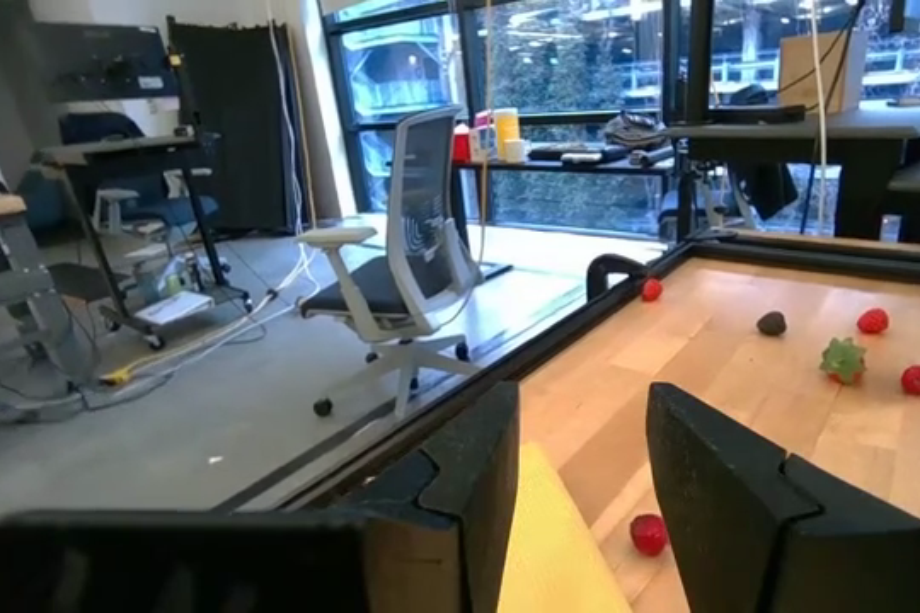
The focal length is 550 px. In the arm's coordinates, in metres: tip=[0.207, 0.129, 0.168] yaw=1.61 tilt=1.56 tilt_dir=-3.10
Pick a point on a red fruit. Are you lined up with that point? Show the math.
Red fruit: pixel (646, 527)
Where the gripper would land, going straight down: below the picture
Error right in the picture ≈ 0.045 m
Error up in the picture ≈ 0.156 m
Picture right, in the arm's axes = (cos(yaw), sin(yaw)) = (cos(1.61), sin(1.61)) = (-0.039, 0.999)
Picture up, in the arm's axes = (-sin(yaw), cos(yaw)) = (-0.999, -0.039)
Move = error right × picture right + error up × picture up = 0.045 × (-0.039, 0.999) + 0.156 × (-0.999, -0.039) = (-0.158, 0.039) m
Goal = tip + move = (0.207, 0.129) + (-0.158, 0.039) = (0.049, 0.168) m
Length of the move = √((-0.158)² + 0.039²) = 0.163 m
Lined up (within 0.02 m)? 0.163 ≥ 0.02, so no
